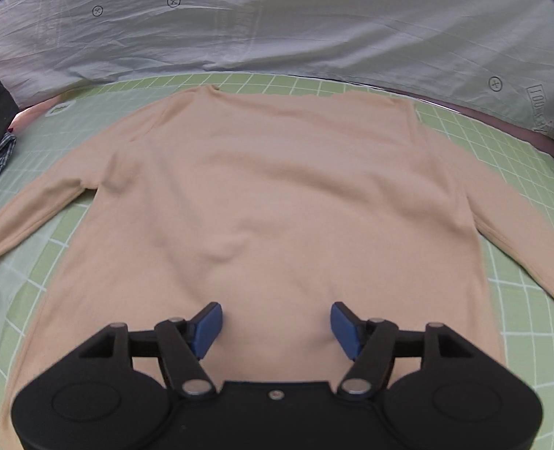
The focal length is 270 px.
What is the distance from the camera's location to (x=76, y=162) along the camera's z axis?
0.890 ft

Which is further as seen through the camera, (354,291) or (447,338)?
(354,291)

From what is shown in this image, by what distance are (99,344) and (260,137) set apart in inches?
9.90

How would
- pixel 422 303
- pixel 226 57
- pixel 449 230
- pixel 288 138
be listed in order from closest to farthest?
pixel 422 303, pixel 449 230, pixel 288 138, pixel 226 57

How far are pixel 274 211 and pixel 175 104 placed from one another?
0.241m

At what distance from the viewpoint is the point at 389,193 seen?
0.203 meters

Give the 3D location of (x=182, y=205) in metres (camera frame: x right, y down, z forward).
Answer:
(-0.075, -0.016, 0.205)

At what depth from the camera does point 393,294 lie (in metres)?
0.163

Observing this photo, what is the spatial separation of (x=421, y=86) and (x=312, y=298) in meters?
0.407

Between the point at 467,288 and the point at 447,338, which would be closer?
the point at 447,338

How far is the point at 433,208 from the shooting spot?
189 mm

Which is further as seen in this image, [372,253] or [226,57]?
[226,57]

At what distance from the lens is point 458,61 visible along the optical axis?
312 millimetres

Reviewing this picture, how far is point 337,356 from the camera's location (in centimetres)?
14.0

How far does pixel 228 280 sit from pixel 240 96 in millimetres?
279

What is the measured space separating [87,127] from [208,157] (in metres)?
0.262

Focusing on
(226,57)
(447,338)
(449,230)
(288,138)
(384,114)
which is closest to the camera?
(447,338)

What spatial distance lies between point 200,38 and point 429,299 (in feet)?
1.719

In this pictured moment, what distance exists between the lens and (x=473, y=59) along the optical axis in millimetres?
296

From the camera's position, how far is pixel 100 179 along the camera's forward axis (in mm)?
226

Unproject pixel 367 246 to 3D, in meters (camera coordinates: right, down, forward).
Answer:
(0.064, 0.015, 0.186)

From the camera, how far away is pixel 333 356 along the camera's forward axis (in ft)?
0.461

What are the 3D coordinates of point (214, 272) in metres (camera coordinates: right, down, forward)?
(-0.040, 0.030, 0.171)
